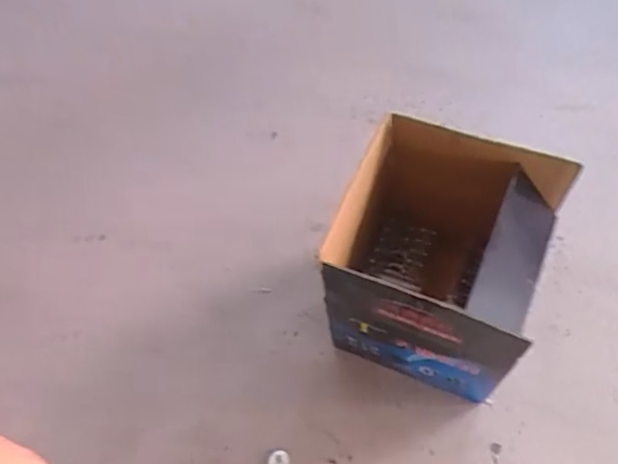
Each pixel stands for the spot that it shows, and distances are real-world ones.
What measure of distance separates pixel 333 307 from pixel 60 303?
874mm

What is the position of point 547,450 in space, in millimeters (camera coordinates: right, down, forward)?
(522, 478, 1271)

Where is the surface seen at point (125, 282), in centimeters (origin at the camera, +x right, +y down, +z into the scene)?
(-47.0, 12.9, 156.2)

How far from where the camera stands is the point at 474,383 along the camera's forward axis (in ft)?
4.03

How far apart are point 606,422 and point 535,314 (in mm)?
283

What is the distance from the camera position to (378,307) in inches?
42.06

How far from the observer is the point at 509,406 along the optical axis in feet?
4.33

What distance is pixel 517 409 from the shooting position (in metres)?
1.31

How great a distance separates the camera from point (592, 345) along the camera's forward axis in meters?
1.40

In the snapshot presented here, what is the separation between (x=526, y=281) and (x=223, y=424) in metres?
0.73

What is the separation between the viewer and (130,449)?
1.36 meters

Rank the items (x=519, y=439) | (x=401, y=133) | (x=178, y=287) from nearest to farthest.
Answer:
(x=401, y=133)
(x=519, y=439)
(x=178, y=287)

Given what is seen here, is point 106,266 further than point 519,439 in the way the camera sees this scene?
Yes

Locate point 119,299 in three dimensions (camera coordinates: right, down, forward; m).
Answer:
(-0.478, 0.170, 1.540)

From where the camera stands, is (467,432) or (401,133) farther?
(467,432)

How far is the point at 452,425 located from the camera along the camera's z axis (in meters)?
1.31

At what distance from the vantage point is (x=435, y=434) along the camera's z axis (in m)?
1.31

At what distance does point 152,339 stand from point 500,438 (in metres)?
0.83

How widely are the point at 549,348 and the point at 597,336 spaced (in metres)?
0.13

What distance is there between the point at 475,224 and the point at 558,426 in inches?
19.29

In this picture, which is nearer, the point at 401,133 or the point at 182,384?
the point at 401,133

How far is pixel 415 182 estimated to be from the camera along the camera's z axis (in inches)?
48.84

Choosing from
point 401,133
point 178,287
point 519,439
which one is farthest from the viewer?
point 178,287
